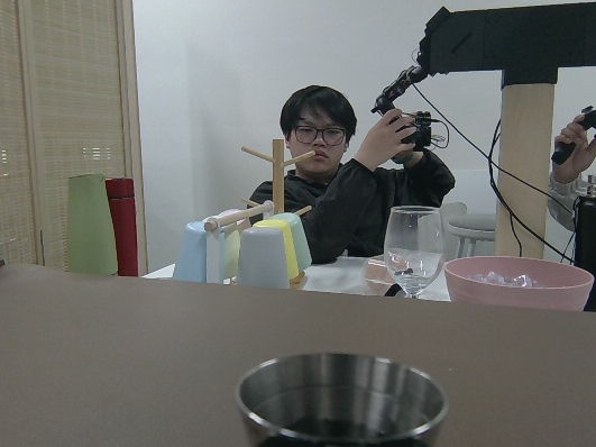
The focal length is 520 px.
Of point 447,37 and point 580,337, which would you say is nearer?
point 580,337

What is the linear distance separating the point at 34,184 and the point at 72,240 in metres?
0.882

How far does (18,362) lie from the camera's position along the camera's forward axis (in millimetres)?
418

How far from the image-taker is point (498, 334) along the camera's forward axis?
1.560 ft

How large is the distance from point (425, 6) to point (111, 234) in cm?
201.0

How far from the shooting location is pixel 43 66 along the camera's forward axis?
153.7 cm

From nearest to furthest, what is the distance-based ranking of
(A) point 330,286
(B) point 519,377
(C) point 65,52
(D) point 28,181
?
1. (B) point 519,377
2. (A) point 330,286
3. (D) point 28,181
4. (C) point 65,52

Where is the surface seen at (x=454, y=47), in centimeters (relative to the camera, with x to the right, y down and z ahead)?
(32.6, -36.7, 110.0)

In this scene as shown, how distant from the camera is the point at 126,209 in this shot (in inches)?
32.60

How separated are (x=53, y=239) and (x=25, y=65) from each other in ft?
1.664

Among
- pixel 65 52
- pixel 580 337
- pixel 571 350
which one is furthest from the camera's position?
pixel 65 52

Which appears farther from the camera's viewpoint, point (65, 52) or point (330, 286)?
point (65, 52)

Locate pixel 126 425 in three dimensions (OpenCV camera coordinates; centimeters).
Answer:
(-10.7, 12.6, 32.3)

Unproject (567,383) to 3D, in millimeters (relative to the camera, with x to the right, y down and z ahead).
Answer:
(195, 116, 374)

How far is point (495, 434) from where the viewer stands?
0.310 m

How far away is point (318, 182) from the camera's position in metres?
1.398

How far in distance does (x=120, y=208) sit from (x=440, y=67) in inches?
28.37

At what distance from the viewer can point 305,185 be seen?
1.392 metres

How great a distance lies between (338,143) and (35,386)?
106.4 centimetres

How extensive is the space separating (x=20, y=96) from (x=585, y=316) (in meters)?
1.487

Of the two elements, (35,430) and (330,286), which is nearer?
(35,430)

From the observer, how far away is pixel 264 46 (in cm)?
252.2

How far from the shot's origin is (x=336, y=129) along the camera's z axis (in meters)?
1.323
